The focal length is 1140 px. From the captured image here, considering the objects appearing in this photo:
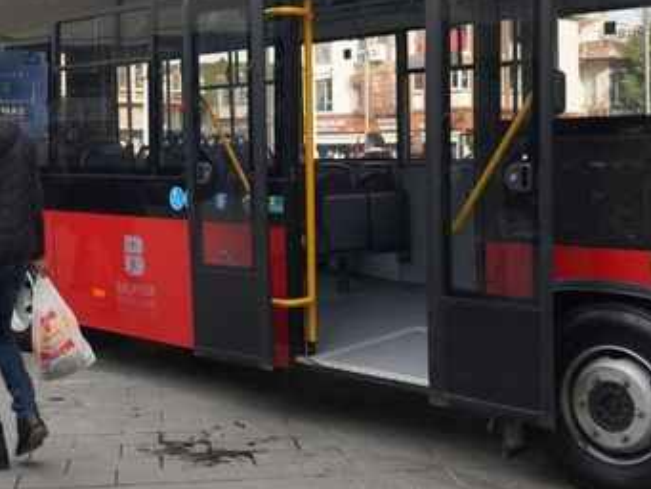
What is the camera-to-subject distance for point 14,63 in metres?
8.69

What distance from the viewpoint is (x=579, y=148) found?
5.00 metres

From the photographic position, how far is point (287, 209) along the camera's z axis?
640 cm

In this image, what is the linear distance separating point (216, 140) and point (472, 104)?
2017 millimetres

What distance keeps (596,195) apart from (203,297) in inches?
108

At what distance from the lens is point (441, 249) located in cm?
541

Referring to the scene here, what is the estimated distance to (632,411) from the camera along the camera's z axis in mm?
4965

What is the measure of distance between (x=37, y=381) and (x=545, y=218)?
14.3 ft

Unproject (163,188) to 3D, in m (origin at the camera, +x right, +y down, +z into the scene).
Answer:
(-1.04, -0.36, 7.31)

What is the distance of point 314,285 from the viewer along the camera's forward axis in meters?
6.45

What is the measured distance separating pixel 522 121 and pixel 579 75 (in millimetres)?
315

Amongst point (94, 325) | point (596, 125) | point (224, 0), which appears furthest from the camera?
point (94, 325)

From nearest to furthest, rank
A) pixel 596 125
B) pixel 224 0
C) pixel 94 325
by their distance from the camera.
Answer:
1. pixel 596 125
2. pixel 224 0
3. pixel 94 325

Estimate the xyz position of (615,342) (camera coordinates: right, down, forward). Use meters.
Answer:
(1.25, 0.42, 5.00)

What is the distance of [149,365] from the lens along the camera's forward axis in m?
8.33

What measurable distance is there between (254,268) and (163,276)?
108cm

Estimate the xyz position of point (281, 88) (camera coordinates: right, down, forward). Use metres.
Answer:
(-0.25, -0.88, 6.41)

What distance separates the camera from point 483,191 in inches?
206

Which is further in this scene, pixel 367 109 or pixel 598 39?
pixel 367 109

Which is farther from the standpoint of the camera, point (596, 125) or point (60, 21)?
point (60, 21)

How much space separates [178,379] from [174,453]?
1.90 meters

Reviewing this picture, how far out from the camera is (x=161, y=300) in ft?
24.2
